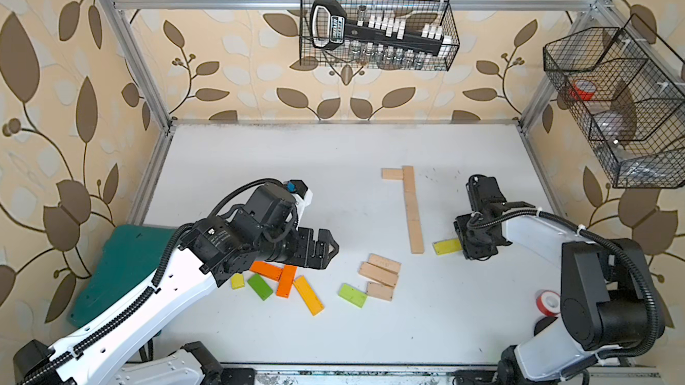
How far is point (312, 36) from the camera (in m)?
0.90
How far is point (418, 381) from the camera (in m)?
0.77
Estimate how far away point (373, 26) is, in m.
0.85
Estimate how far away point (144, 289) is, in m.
0.46
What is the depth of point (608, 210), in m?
0.92
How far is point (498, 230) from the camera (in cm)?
68.5
